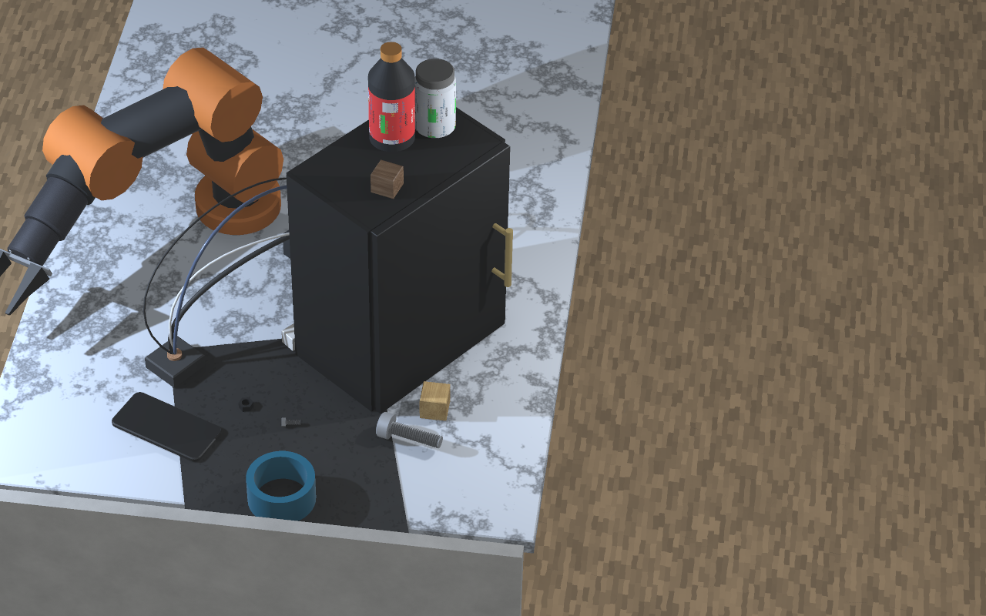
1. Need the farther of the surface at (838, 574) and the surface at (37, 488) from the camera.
surface at (838, 574)
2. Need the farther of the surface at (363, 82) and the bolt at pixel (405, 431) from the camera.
surface at (363, 82)
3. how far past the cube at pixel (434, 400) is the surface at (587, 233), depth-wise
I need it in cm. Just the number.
134
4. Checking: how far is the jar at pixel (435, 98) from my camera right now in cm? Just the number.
374
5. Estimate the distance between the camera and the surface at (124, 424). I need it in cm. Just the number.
389
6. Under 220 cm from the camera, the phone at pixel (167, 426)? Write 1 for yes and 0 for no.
0
